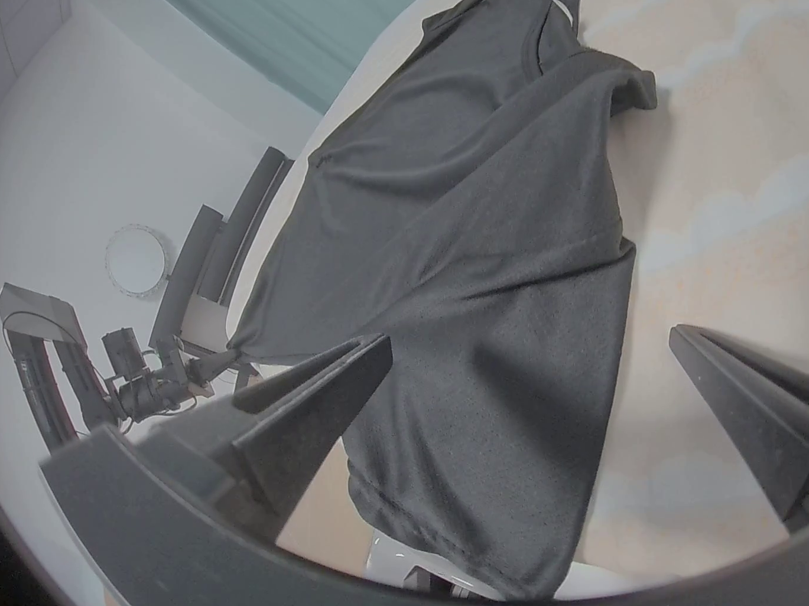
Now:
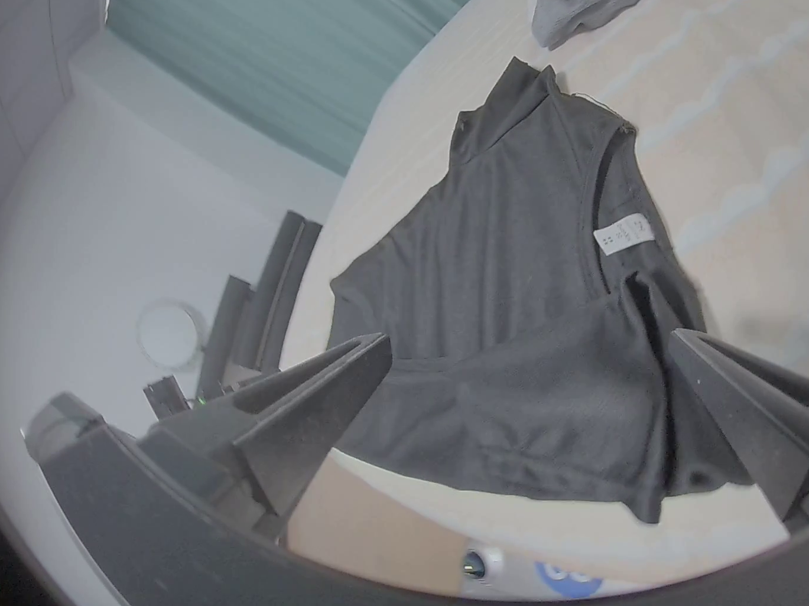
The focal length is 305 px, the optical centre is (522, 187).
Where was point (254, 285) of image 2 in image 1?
[227, 217]
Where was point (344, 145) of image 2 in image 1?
[332, 83]
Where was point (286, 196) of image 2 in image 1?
[268, 132]
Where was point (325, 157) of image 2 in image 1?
[311, 96]
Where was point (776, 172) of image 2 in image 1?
[746, 29]
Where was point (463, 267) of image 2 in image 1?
[408, 153]
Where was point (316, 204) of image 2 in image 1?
[295, 142]
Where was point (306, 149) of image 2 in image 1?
[294, 86]
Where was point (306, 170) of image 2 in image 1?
[293, 108]
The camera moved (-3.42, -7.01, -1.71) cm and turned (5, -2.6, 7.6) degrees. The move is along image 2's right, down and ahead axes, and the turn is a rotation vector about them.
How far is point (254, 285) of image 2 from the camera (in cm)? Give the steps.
Same point in image 1: (227, 217)
Lens distortion: too large to triangulate
Depth by eye ≈ 168.0 cm
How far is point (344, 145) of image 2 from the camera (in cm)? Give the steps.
Same point in image 1: (332, 83)
Lens distortion: too large to triangulate
Depth by eye ≈ 224.6 cm
